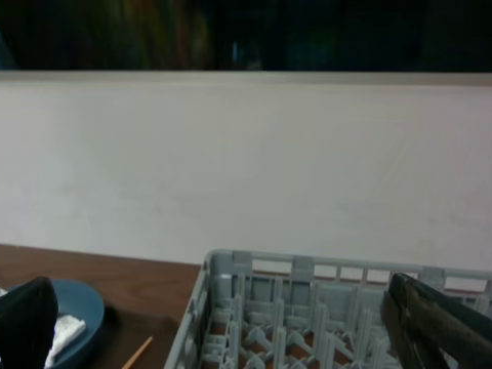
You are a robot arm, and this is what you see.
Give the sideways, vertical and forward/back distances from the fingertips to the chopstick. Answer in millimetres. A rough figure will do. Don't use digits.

one hundred four millimetres left, three hundred twenty-five millimetres down and two hundred forty millimetres forward

